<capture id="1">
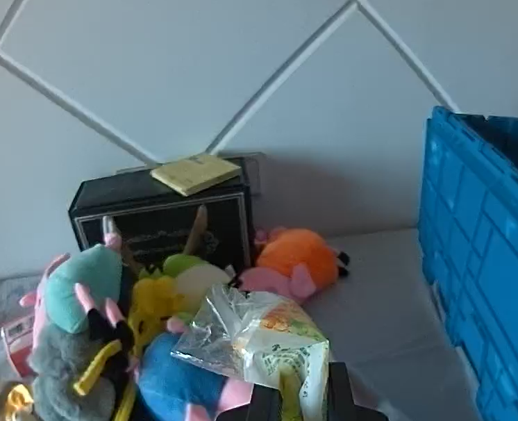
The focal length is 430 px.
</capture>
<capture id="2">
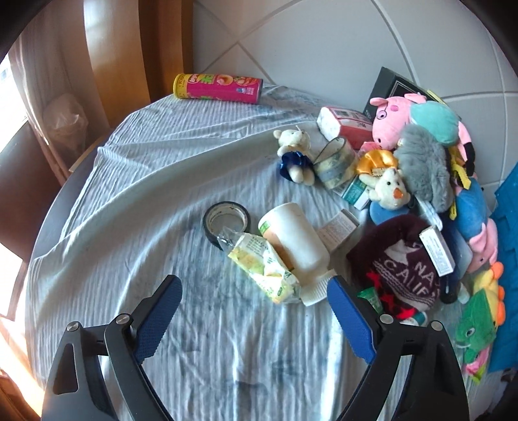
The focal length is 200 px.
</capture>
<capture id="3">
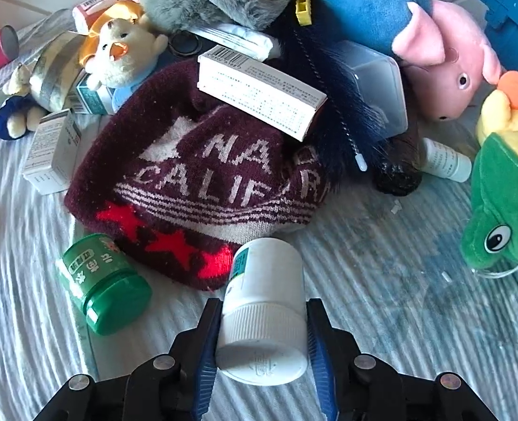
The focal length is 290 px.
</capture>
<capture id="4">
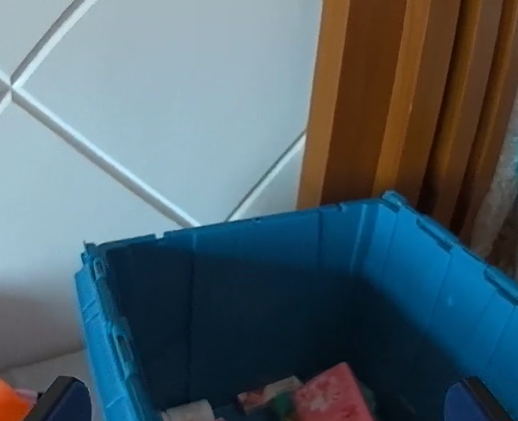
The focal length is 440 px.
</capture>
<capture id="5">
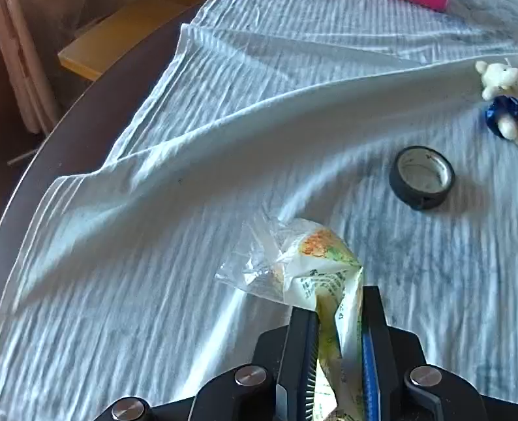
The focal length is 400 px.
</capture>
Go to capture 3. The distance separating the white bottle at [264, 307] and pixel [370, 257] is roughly 4.4 in.
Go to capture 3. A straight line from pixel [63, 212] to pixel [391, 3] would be 11.6 in long.
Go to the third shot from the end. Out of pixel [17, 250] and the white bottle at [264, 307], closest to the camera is the white bottle at [264, 307].
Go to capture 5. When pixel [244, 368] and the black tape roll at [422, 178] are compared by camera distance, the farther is the black tape roll at [422, 178].
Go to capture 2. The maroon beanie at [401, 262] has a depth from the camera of 8.0 in.
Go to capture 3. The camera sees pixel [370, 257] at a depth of 7.1 in.
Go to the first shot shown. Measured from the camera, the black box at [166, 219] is 25.0 in away.
